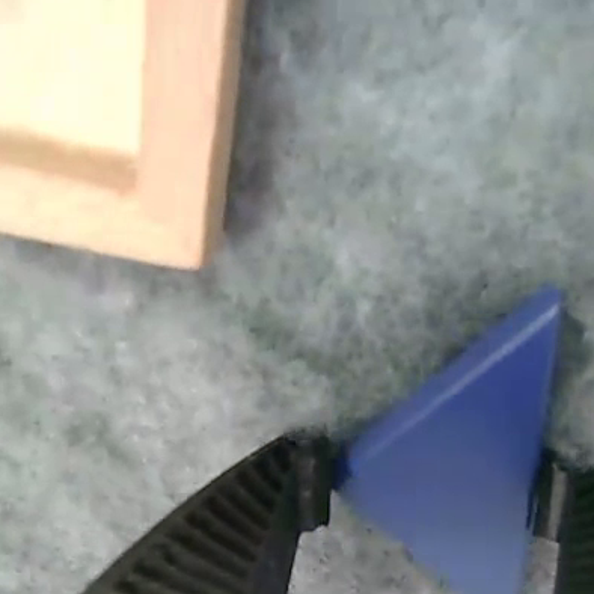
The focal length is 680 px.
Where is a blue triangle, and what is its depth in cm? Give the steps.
Pixel: (466, 459)
Endpoints: (361, 433), (542, 457)
Apparent span = sqrt((542 - 361)^2 + (457 - 433)^2) = 183 px
Real span: about 3.2 cm
Depth = focal length * real span / apparent span = 680 * 3.2 / 183 = 11.9 cm
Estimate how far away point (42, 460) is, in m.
0.13
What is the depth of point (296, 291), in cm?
11.2
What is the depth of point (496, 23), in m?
0.09
